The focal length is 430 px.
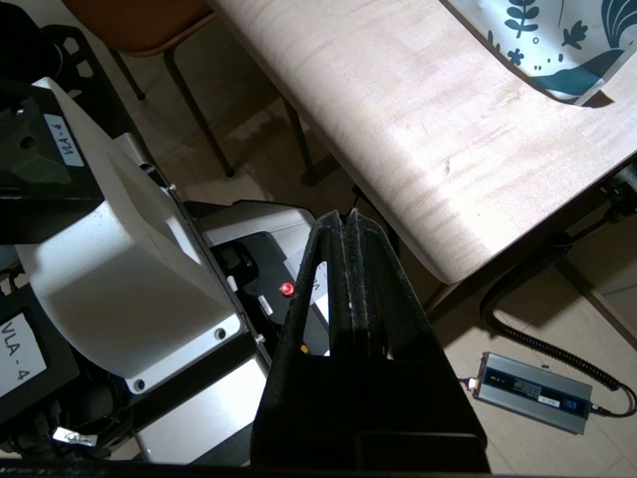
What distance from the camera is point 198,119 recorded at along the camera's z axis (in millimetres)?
991

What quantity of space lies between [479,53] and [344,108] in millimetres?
113

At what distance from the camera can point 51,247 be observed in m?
0.23

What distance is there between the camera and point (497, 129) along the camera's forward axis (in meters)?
0.31

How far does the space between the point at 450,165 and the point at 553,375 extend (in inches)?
31.71

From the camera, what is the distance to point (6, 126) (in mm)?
234

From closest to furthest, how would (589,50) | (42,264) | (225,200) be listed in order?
(42,264) < (589,50) < (225,200)

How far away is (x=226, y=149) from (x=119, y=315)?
100.0 centimetres

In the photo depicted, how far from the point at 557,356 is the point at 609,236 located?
31.3 centimetres

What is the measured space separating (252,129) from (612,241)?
921 mm

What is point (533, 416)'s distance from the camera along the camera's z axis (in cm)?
90.6

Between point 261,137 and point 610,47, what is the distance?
103.9cm

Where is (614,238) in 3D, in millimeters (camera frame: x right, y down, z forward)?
(535, -1, 783)

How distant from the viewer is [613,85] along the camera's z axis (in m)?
0.31

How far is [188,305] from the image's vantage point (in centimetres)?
36.0

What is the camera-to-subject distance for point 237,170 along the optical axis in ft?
4.00

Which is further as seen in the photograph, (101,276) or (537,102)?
(537,102)

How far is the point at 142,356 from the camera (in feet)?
1.30

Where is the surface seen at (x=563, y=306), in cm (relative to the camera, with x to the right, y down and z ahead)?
(56.0, 15.4, 98.7)

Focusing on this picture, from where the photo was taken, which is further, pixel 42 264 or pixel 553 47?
pixel 553 47

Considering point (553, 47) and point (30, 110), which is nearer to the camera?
point (30, 110)

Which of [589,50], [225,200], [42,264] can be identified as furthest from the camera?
[225,200]

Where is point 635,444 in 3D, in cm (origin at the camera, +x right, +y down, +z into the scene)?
(65.3, 42.4, 89.1)
